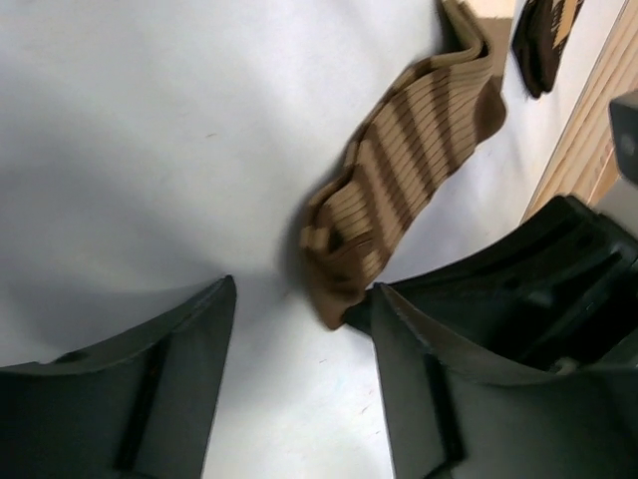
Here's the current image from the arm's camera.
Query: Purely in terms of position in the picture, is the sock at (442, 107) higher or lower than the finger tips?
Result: higher
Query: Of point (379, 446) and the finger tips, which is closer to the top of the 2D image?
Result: the finger tips
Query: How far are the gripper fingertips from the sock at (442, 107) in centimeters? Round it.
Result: 12 cm
